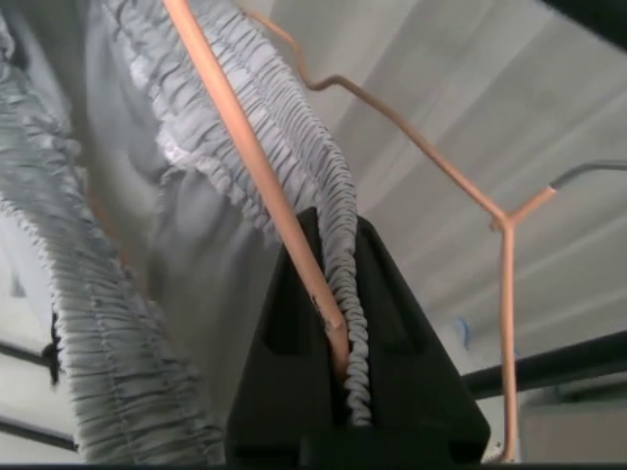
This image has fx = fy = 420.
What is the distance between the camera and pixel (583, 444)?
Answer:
Its depth is about 1.206 m.
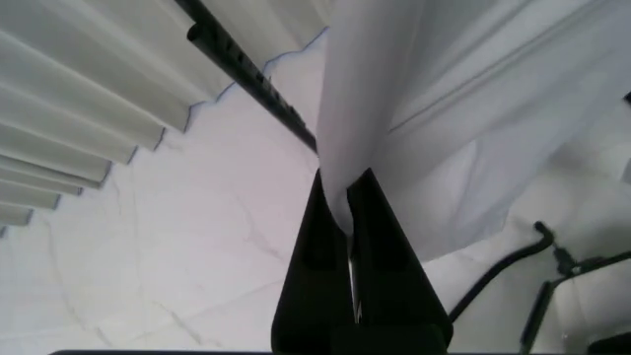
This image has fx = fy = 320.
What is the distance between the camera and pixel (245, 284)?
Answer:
Its depth is about 1.066 m.
